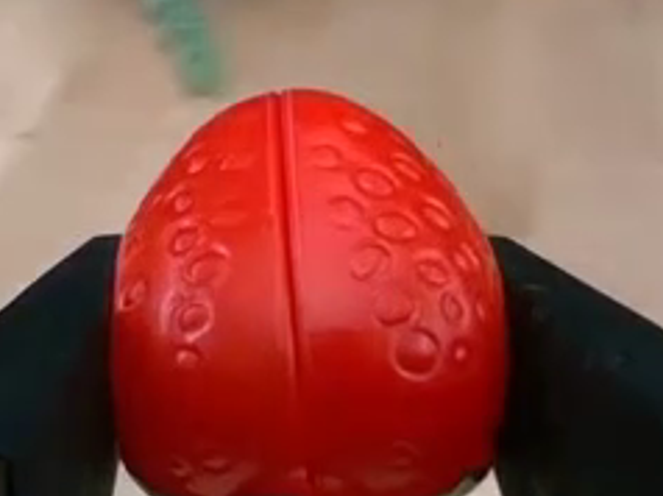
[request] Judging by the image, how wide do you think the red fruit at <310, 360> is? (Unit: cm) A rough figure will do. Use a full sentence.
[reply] The red fruit at <310, 360> is approximately 4 cm in width.
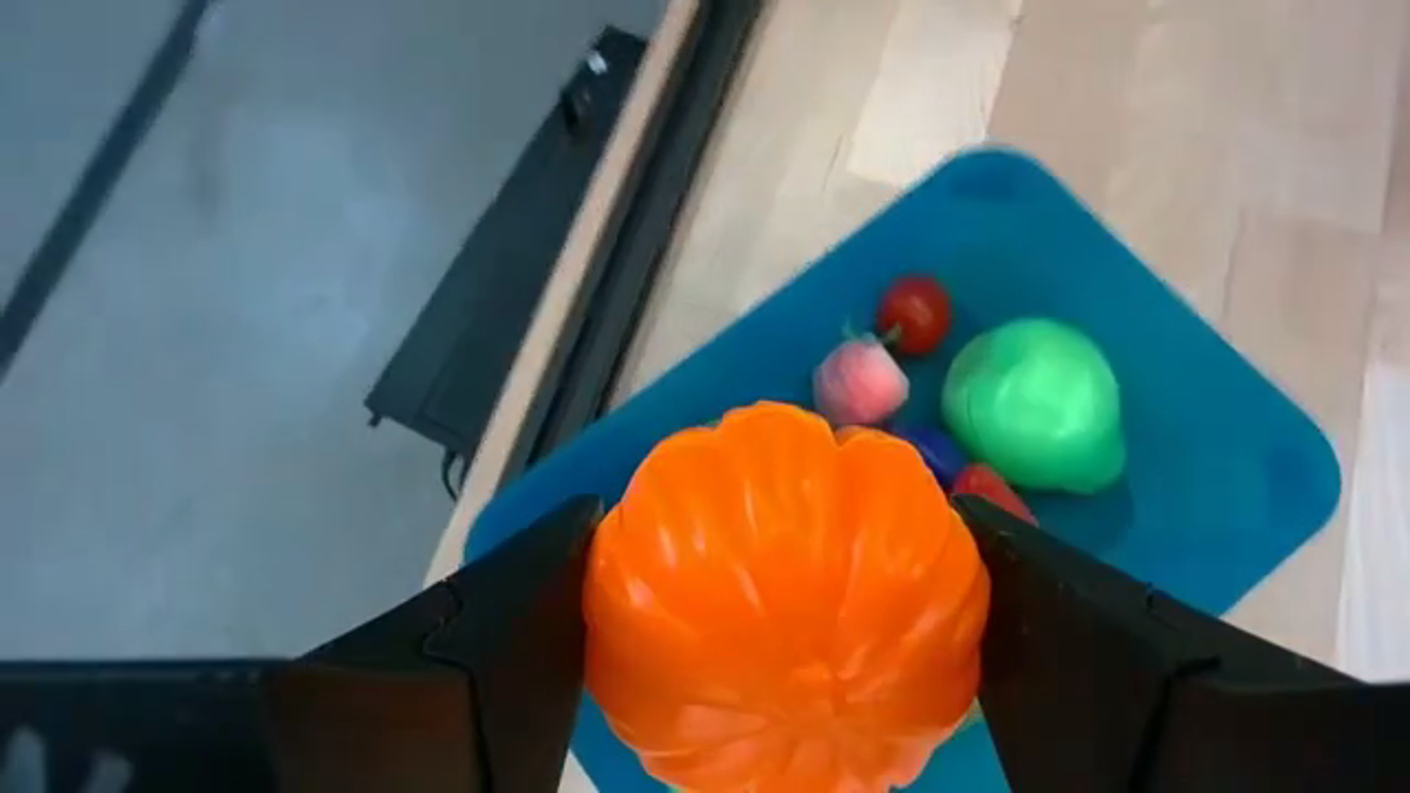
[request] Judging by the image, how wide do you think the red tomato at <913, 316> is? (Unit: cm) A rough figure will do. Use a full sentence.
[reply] The red tomato at <913, 316> is approximately 2 cm in width.
